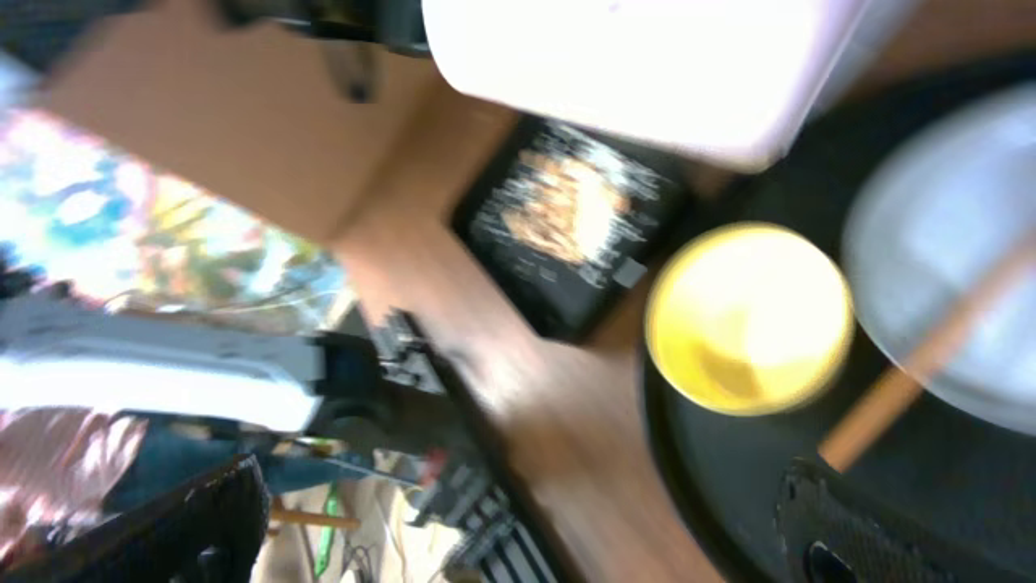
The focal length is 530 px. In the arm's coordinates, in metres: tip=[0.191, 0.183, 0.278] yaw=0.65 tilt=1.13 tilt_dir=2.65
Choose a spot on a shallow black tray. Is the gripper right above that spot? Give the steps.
Shallow black tray: pixel (947, 468)
Going straight down, the gripper lands at: (859, 564)
Error right in the picture ≈ 0.053 m
Error up in the picture ≈ 0.042 m
Picture right, in the arm's axes = (cos(yaw), sin(yaw)) = (cos(0.65), sin(0.65)) = (0.796, 0.605)
Picture up, in the arm's axes = (-sin(yaw), cos(yaw)) = (-0.605, 0.796)
Move = error right × picture right + error up × picture up = 0.053 × (0.796, 0.605) + 0.042 × (-0.605, 0.796) = (0.017, 0.065) m
Target = tip + move = (0.191, 0.183) + (0.017, 0.065) = (0.208, 0.248) m
Length of the move = √(0.017² + 0.065²) = 0.067 m
Lined up (within 0.02 m)? 0.067 ≥ 0.02, so no
